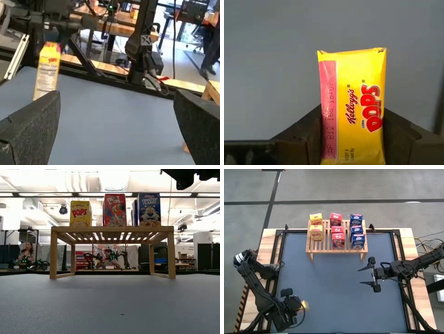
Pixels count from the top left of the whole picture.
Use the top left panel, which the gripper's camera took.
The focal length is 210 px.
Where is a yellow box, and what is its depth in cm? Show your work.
Pixel: (48, 70)
Endpoints: (37, 70), (58, 73)
Span in pixels = sqrt((58 - 37)^2 + (73 - 70)^2) = 21 px
Actual span: about 4.5 cm
Distance from the camera = focal length * actual span / span in pixels = 210 * 4.5 / 21 = 45.0 cm
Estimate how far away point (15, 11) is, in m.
0.431
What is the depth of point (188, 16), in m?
3.904
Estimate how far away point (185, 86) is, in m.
0.766
